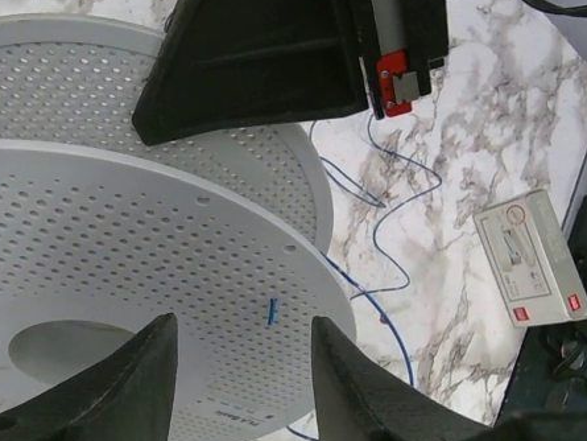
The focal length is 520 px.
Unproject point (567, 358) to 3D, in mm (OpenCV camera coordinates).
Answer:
(257, 129, 485)

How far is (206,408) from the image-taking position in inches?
8.22

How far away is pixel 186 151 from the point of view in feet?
0.627

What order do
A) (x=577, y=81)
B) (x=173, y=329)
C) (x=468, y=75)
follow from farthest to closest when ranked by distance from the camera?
(x=577, y=81)
(x=468, y=75)
(x=173, y=329)

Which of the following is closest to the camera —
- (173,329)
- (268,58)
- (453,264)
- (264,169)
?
(173,329)

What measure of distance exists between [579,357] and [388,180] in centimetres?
25.5

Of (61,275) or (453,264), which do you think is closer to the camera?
(61,275)

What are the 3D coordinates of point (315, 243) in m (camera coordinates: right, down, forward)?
(0.010, 0.010, 0.229)

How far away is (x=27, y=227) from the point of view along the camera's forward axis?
0.422 feet

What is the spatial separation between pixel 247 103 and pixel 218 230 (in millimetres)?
53

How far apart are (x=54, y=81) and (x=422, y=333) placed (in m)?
0.341

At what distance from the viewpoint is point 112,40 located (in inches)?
6.43

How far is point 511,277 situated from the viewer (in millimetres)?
466

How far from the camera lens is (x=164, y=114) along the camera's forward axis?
6.86 inches

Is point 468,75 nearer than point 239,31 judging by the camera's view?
No

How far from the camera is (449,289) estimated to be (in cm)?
44.8

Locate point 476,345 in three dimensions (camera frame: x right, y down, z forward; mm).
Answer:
(158, 108, 447)

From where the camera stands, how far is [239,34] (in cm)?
15.7

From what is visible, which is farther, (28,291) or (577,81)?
(577,81)

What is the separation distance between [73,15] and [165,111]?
0.039 metres

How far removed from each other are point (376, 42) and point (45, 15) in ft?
0.331

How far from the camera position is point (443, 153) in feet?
1.609

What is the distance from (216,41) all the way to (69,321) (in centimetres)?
10.8
